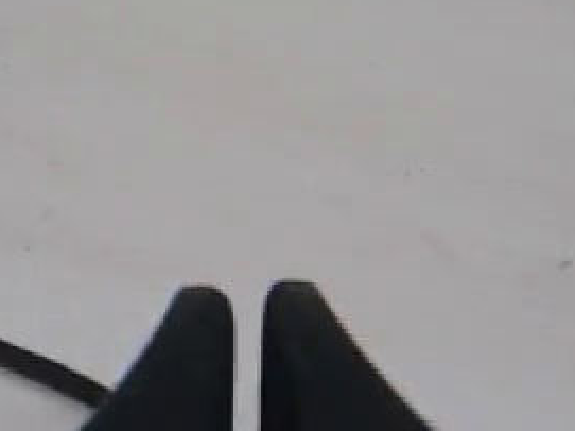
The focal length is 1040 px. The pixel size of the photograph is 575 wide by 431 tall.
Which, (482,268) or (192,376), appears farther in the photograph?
(482,268)

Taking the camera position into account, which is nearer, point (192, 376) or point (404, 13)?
point (192, 376)

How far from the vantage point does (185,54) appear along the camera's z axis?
1.156ft

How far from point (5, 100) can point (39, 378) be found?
91mm

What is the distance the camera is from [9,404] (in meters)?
0.31

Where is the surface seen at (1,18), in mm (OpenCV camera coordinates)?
(-97, -66, 343)

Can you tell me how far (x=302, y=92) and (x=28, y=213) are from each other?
0.331ft

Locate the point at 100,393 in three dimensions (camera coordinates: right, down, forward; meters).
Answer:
(-0.056, 0.053, 0.314)

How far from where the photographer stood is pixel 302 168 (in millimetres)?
348

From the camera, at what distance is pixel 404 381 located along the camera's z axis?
1.096 ft

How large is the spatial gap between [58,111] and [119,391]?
259 millimetres

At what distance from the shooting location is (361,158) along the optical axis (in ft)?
1.16

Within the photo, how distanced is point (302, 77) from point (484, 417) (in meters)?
0.12

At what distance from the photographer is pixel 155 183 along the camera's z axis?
0.34m

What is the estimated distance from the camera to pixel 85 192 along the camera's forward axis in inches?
13.07

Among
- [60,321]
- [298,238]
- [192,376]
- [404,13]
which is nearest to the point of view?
[192,376]

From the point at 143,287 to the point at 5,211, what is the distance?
5.0 centimetres

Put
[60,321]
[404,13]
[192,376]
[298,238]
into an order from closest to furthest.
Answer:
[192,376] < [60,321] < [298,238] < [404,13]

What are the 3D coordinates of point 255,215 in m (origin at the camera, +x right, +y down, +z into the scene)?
(-0.010, 0.000, 0.340)

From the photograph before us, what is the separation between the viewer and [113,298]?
1.063 ft

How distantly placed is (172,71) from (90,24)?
3.3 centimetres

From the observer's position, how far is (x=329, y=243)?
1.124 feet

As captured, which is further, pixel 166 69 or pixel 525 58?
pixel 525 58
